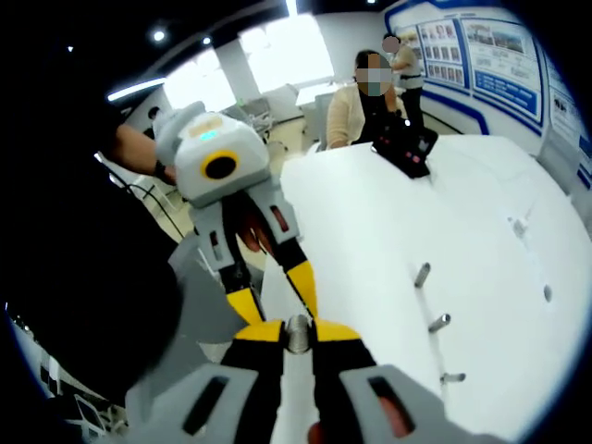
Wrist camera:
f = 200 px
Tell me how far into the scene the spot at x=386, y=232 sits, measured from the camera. The scene depth at the spot at x=386, y=232 is 35.2cm.
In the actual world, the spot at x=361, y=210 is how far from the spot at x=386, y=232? The spot at x=361, y=210 and the spot at x=386, y=232 sit about 8.4cm from each other.
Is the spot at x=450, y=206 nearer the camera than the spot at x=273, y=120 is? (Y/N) Y
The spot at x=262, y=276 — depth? By my estimate, the spot at x=262, y=276 is 37.2cm from the camera.
